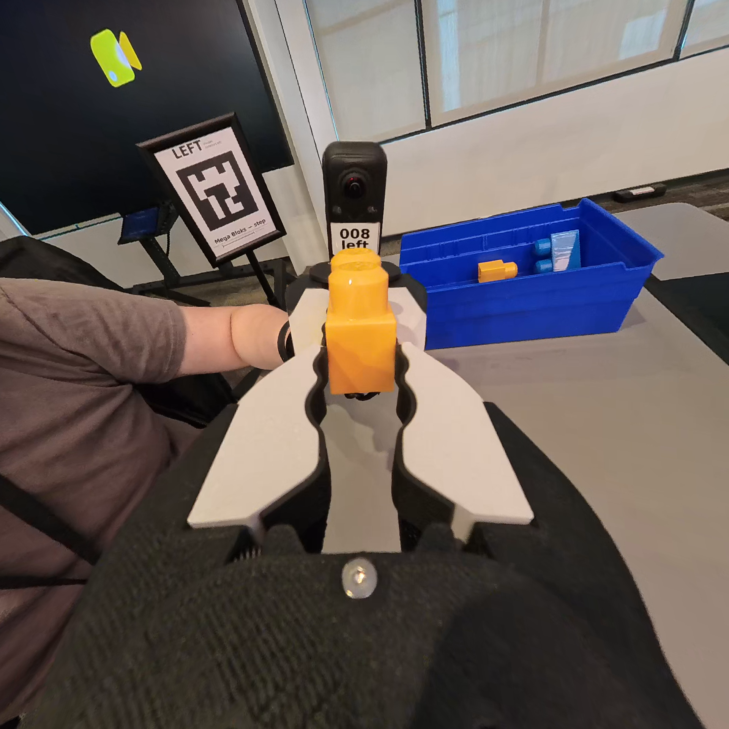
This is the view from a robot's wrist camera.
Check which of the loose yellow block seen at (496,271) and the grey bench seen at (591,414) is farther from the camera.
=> loose yellow block
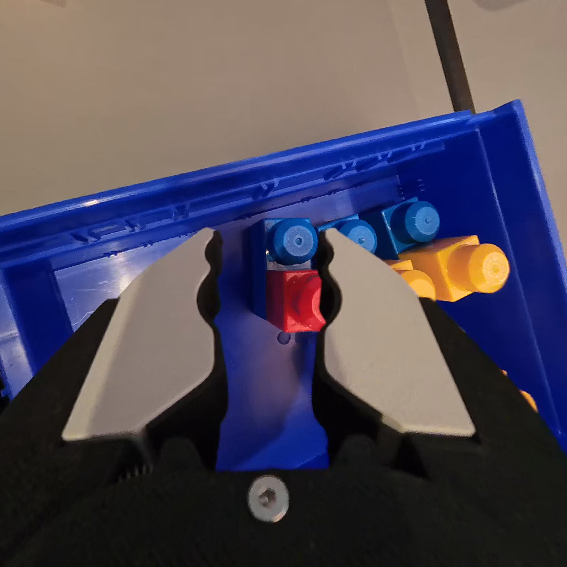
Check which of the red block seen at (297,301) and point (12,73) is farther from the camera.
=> point (12,73)
